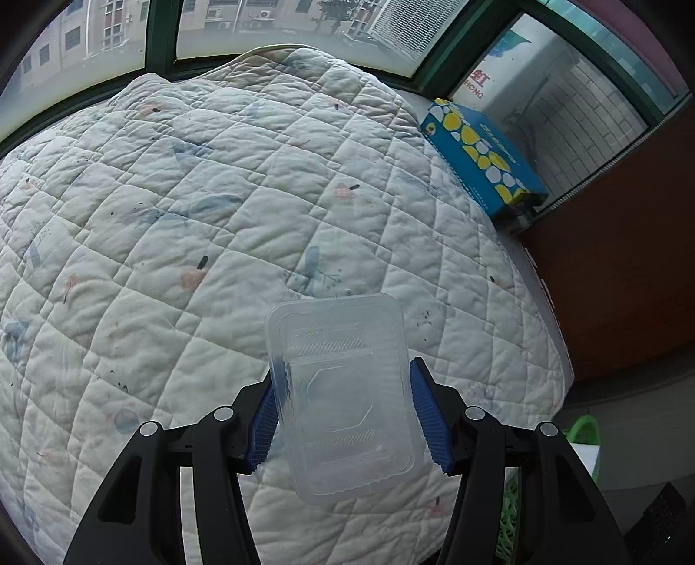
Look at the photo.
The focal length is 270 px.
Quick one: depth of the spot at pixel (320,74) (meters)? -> 0.339 meters
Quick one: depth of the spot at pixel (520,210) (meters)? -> 0.373 meters
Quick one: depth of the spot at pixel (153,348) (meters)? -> 0.158 meters
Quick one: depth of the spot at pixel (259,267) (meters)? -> 0.214 meters
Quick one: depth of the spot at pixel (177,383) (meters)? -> 0.158 meters
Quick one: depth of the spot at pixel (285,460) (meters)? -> 0.165 meters
